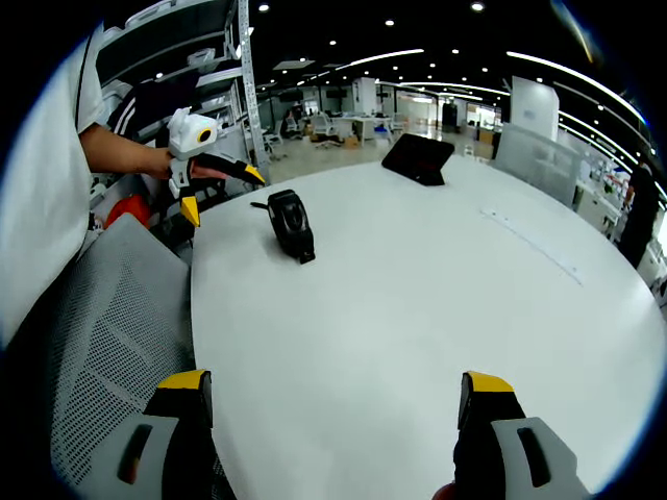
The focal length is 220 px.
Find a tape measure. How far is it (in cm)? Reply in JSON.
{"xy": [291, 222], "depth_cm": 30.4}
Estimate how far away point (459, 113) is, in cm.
406.8
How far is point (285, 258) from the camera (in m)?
0.326
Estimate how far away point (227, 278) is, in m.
0.305
